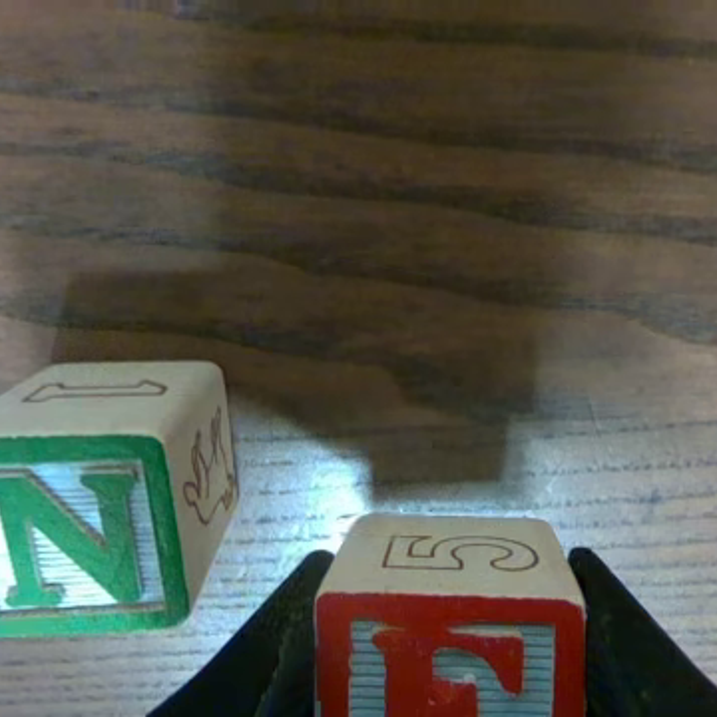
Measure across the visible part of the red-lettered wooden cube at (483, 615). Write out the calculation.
Actual size ≈ 3.1 cm
Edge pixels: (315, 615), (584, 615)
Apparent size = 584 - 315 = 269 px
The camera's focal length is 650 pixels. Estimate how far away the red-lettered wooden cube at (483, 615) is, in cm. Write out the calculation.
Depth = focal length × actual size / apparent size = 650 × 3.1 / 269 = 7.5 cm
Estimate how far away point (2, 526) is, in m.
0.08
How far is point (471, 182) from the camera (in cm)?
10.4
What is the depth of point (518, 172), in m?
0.10
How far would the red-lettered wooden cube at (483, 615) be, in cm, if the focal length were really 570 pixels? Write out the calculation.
Depth = focal length × actual size / apparent size = 570 × 3.1 / 269 = 6.6 cm
